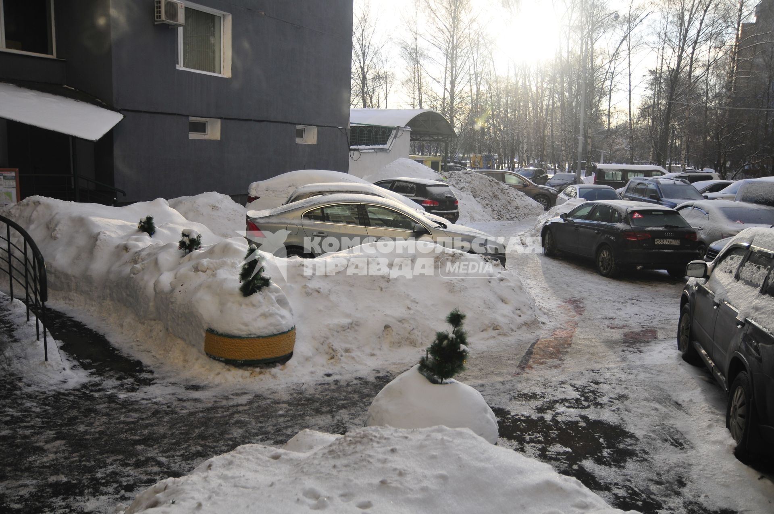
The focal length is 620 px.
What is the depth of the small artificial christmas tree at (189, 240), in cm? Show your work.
Endpoints: (186, 228), (186, 255)
Real size ≈ 33.3 cm
Apparent size = 255 − 228 = 27 px
Distance from the camera = focal length × real size / apparent size = 620 × 33.3 / 27 = 764.7 cm
